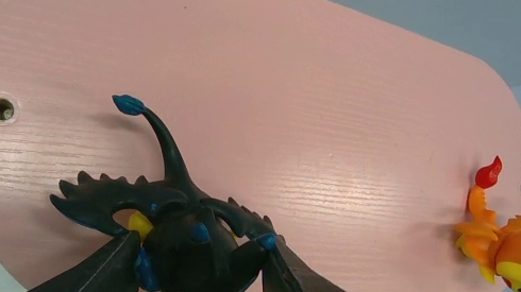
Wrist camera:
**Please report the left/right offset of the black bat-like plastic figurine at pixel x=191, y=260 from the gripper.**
Left 0.2 centimetres.

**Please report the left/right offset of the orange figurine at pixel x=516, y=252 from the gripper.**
Right 18.0 centimetres.

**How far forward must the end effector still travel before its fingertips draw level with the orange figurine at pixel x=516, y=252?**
About 4.8 centimetres.

